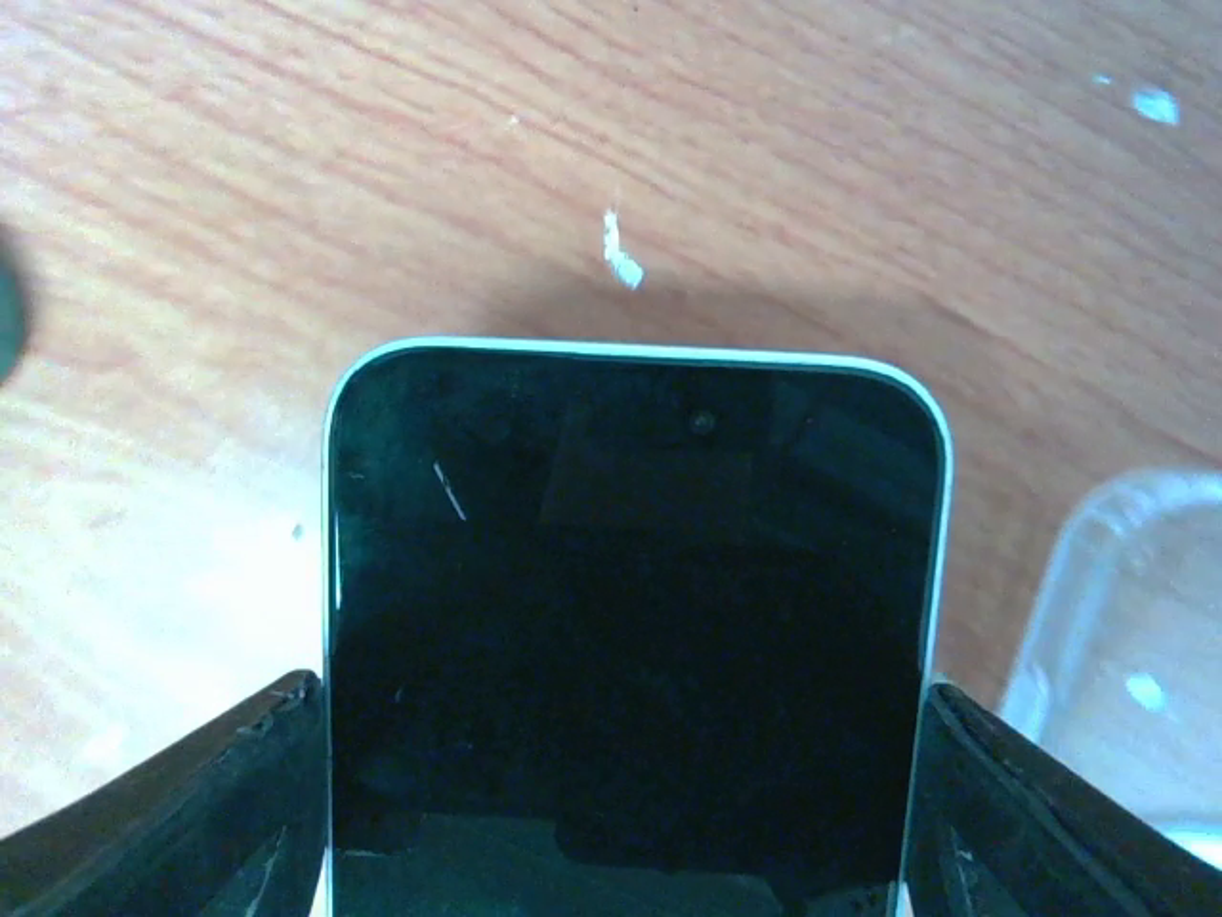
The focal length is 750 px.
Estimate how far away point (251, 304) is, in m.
0.11
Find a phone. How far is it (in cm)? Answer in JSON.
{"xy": [634, 574], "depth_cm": 8.8}
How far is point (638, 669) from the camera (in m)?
0.09
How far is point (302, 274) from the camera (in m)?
0.11
